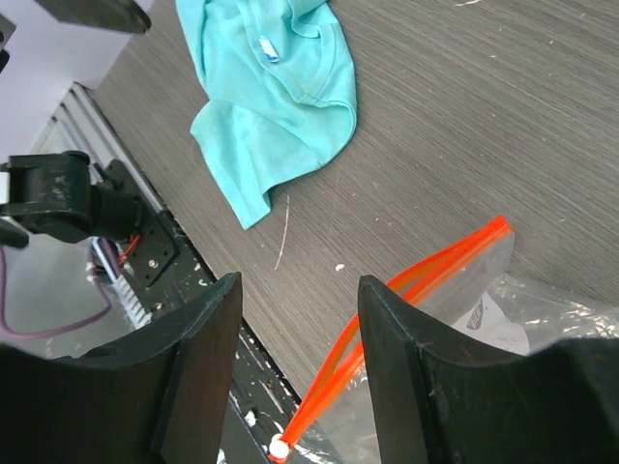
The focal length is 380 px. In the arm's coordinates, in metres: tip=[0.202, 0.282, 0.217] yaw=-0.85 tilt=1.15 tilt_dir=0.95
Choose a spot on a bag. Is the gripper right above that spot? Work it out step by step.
Bag: at (460, 285)
Where the gripper would land: (409, 304)
Gap right in the picture: about 0.050 m
Gap up in the picture: about 0.007 m
Picture right, in the arm's axes = (cos(yaw), sin(yaw)) = (cos(-0.85), sin(-0.85)) = (0.660, -0.751)
Picture up, in the arm's axes = (-sin(yaw), cos(yaw)) = (0.751, 0.660)
Move = gap right * picture right + gap up * picture up = 0.050 * (0.660, -0.751) + 0.007 * (0.751, 0.660) = (0.038, -0.033) m
New position = tip + move = (0.202, 0.282) + (0.038, -0.033) = (0.240, 0.249) m
Distance to move = sqrt(0.038^2 + (-0.033)^2) = 0.050 m
Lined up (within 0.02 m)? 0.050 >= 0.02, so no
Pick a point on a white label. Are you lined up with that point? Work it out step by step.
White label: at (486, 324)
Where the gripper would land: (409, 304)
Gap right in the picture: about 0.061 m
Gap up in the picture: about -0.017 m
Picture right, in the arm's axes = (cos(yaw), sin(yaw)) = (cos(-0.85), sin(-0.85)) = (0.660, -0.751)
Picture up, in the arm's axes = (-sin(yaw), cos(yaw)) = (0.751, 0.660)
Move = gap right * picture right + gap up * picture up = 0.061 * (0.660, -0.751) + (-0.017) * (0.751, 0.660) = (0.027, -0.057) m
New position = tip + move = (0.202, 0.282) + (0.027, -0.057) = (0.229, 0.225) m
Distance to move = sqrt(0.027^2 + (-0.057)^2) = 0.063 m
Lined up (within 0.02 m)? 0.063 >= 0.02, so no
